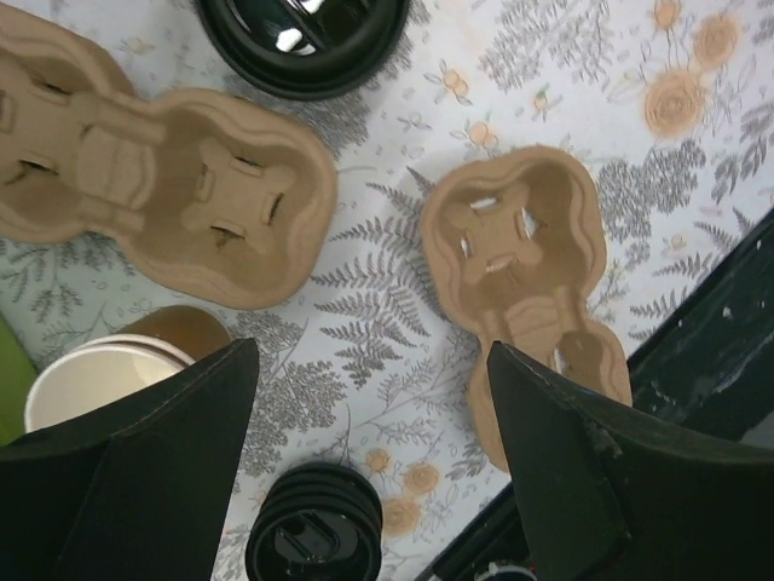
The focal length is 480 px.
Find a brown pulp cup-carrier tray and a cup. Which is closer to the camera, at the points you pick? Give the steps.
Brown pulp cup-carrier tray: pixel (213, 188), depth: about 27.6 cm
Cup: pixel (114, 366), depth: about 21.8 cm
Compare the depths: 21.8 < 27.6
Closer: cup
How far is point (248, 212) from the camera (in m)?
0.282
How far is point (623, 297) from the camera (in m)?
0.339
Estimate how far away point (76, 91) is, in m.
0.249
